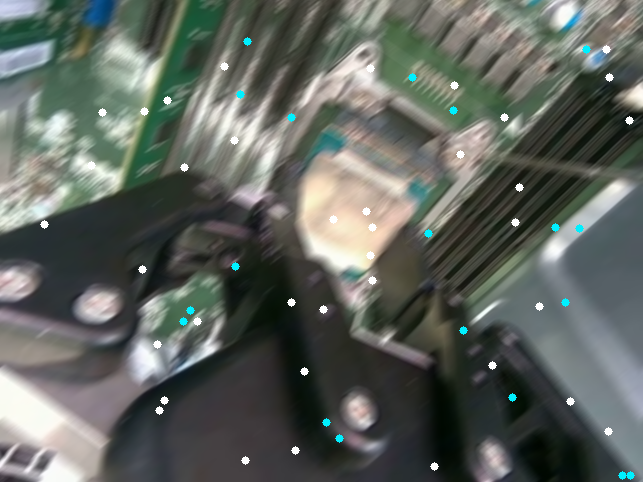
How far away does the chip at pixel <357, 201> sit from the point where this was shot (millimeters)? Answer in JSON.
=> {"result_mm": 142}
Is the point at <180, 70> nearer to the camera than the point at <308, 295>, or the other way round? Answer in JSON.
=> {"result": "point at <308, 295>"}
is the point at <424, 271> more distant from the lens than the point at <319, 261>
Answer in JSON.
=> {"result": true}
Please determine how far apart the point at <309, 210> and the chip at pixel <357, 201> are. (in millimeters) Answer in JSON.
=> {"result_mm": 18}
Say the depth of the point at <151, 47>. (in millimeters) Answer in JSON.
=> {"result_mm": 135}
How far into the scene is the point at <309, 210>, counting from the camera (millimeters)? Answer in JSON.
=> {"result_mm": 145}
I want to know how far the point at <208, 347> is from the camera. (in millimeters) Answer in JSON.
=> {"result_mm": 236}
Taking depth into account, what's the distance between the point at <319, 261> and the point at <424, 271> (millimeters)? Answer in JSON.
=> {"result_mm": 51}
